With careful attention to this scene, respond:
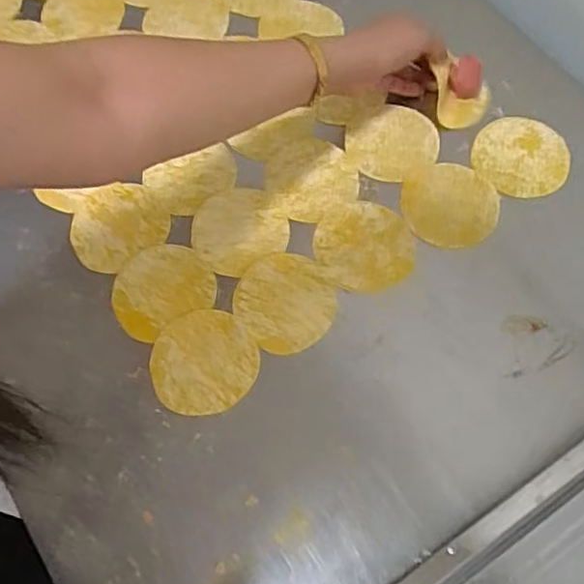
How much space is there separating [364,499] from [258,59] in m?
0.320

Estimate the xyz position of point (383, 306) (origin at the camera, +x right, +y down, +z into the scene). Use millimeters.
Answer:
(73, 12, 505)

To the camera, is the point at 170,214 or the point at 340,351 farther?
the point at 170,214

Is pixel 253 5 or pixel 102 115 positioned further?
pixel 253 5

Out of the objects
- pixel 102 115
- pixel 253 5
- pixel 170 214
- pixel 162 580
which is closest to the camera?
pixel 102 115

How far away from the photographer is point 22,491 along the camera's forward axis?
0.463 m

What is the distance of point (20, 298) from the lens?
52.9 cm

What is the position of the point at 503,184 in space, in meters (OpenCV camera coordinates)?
(0.183, -0.093, 0.544)

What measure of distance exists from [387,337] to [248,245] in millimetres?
141

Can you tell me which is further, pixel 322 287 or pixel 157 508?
pixel 322 287

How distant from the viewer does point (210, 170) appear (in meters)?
0.571

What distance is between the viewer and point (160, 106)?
1.216ft

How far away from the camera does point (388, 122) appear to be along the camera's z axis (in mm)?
576

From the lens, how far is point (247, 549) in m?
0.449

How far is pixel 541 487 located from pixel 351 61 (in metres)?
0.341

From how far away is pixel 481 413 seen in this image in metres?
0.482

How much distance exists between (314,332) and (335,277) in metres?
0.052

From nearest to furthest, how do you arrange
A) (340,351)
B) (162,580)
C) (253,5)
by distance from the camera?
(162,580)
(340,351)
(253,5)

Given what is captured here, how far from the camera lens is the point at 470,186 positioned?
1.792 feet

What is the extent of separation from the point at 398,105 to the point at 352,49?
0.366ft

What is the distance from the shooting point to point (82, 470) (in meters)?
0.470

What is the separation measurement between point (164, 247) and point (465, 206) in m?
0.260

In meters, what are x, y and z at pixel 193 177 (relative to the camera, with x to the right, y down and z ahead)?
(-0.088, -0.103, 0.566)
